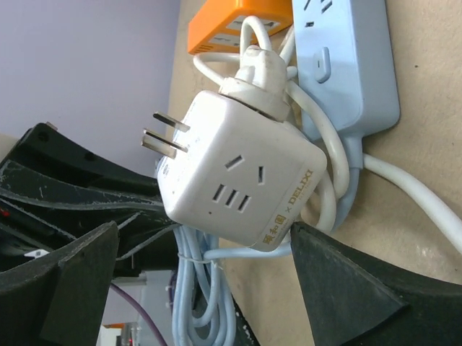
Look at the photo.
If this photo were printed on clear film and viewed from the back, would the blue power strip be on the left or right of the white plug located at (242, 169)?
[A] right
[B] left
[B]
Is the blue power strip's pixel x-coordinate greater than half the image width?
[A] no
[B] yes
[B]
